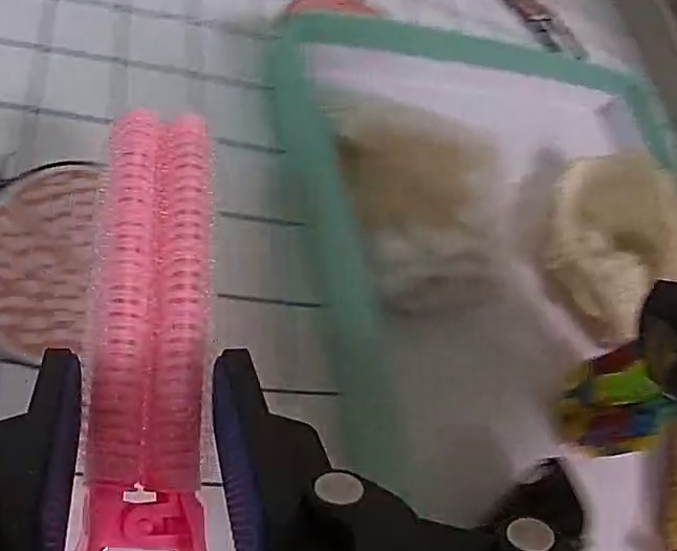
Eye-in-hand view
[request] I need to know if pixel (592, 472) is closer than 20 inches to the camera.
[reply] yes
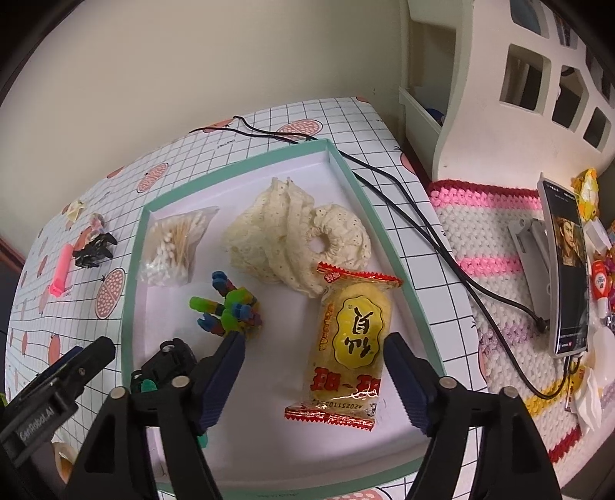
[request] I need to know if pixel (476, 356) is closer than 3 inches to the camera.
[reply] no
